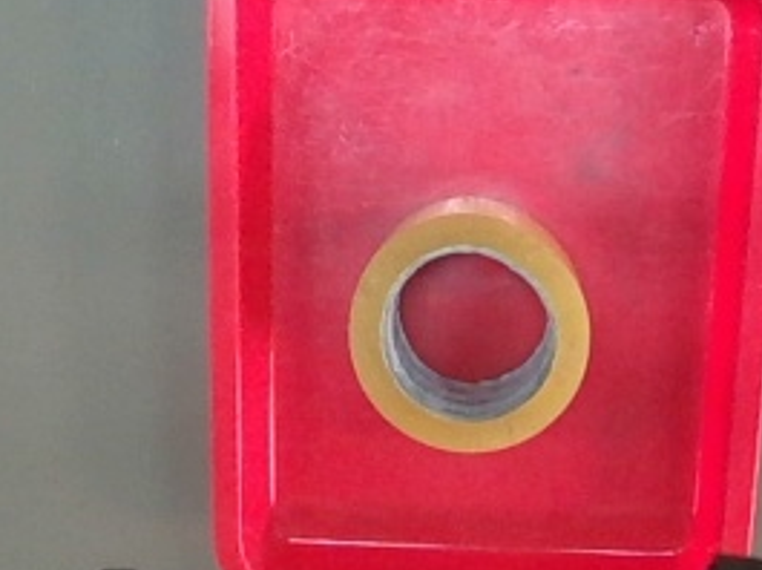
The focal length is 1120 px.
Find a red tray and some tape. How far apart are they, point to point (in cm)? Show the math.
Red tray: at (582, 93), depth ≈ 53.4 cm
Tape: at (452, 415), depth ≈ 51.5 cm
Offset across the image ≈ 16.3 cm
Depth offset = 53.4 - 51.5 = 1.9 cm
Straight-line distance = sqrt(offset across the image^2 + depth offset^2) = sqrt(16.3^2 + 1.9^2) = 16.4 cm
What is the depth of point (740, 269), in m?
0.530
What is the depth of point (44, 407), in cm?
56.3
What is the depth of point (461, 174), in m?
0.541
